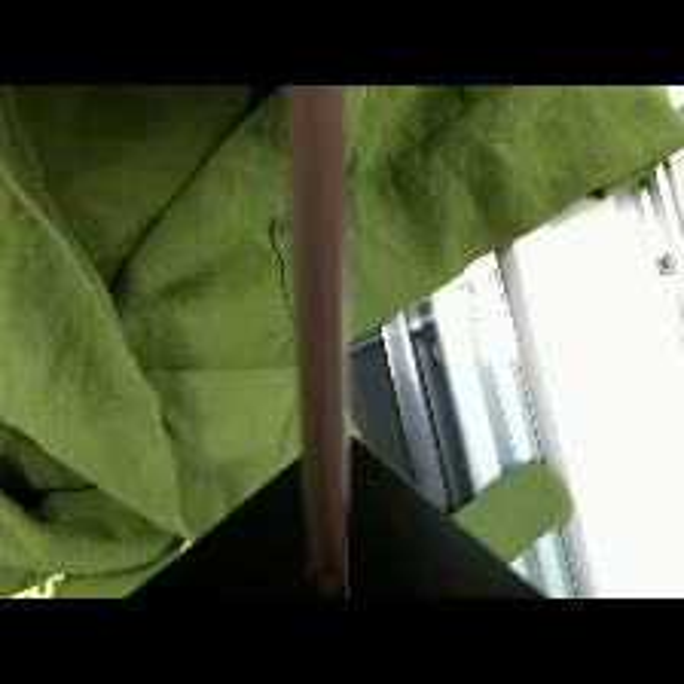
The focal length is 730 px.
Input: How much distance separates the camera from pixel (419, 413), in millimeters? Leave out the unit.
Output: 323
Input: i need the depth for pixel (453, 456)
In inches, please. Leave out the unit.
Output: 12.8
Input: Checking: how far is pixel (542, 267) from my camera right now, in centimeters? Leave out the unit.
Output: 34.5
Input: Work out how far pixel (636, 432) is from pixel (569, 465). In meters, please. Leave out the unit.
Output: 0.039
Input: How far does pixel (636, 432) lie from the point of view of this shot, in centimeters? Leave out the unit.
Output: 34.5
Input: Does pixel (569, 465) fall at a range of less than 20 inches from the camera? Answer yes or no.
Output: yes
